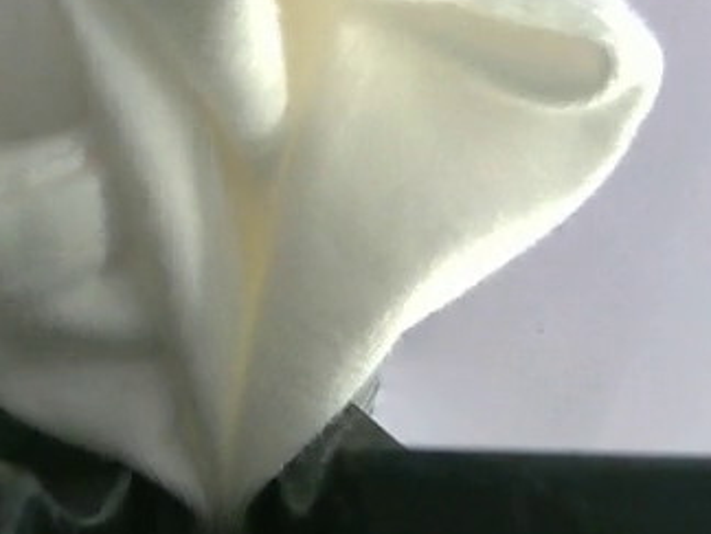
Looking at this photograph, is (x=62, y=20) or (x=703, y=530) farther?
(x=62, y=20)

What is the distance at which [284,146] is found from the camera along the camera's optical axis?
10.2cm

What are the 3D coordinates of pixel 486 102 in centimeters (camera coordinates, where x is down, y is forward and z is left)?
(-2.1, 11.2, -1.6)

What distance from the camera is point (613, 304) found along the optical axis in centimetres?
76.6

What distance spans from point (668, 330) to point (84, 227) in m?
0.727

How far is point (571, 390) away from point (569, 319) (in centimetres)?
6.6

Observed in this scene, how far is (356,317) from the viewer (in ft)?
0.320

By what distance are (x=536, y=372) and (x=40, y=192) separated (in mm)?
745

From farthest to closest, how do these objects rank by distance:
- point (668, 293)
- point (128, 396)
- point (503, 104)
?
point (668, 293), point (503, 104), point (128, 396)

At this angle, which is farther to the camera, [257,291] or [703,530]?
[257,291]

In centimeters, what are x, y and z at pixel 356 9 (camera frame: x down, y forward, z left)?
(-3.1, 10.4, 0.0)

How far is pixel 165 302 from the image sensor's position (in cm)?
9.6

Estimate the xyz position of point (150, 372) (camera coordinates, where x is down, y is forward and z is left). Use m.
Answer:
(0.012, 0.098, 0.024)

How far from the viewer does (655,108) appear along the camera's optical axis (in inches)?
27.82

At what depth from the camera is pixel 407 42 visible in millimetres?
108

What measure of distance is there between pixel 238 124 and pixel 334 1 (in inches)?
0.77

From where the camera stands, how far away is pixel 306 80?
0.103 m

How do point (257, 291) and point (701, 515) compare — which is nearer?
point (701, 515)

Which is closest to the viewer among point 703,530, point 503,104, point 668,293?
point 703,530

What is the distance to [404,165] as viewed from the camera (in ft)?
0.347

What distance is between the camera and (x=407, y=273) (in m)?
0.101

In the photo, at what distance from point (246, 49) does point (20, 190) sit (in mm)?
30

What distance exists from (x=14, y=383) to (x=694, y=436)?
2.510ft
